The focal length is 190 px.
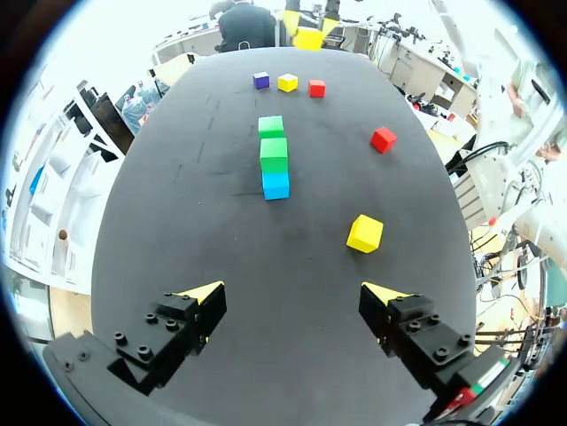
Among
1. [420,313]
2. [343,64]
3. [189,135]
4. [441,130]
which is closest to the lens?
[420,313]

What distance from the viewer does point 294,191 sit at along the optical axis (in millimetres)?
243

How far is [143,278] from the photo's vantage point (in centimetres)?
18.9

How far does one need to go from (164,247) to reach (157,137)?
0.25 meters

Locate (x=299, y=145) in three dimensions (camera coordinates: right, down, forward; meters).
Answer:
(0.011, -0.112, 0.276)

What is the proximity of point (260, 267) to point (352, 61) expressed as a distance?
2.268 feet

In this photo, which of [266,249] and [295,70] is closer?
[266,249]

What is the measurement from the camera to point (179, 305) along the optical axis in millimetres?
61

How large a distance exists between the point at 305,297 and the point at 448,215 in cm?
27.3

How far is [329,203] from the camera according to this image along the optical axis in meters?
0.24

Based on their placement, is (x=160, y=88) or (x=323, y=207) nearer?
(x=323, y=207)

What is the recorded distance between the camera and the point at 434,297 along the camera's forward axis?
0.19 metres

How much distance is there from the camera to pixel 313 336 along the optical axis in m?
0.17

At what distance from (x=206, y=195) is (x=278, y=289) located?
15.7 centimetres

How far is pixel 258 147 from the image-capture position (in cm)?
27.2

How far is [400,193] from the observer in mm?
247

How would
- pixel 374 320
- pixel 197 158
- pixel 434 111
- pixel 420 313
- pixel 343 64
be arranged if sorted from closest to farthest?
1. pixel 420 313
2. pixel 374 320
3. pixel 197 158
4. pixel 343 64
5. pixel 434 111

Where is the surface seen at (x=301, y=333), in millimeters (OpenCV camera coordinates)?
(11, 128, 177)

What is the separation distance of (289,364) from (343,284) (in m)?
0.11

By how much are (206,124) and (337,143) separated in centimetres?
24.2

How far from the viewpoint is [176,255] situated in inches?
8.08

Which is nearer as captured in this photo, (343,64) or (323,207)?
(323,207)

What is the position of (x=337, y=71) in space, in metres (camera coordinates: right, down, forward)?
(0.132, -0.417, 0.404)
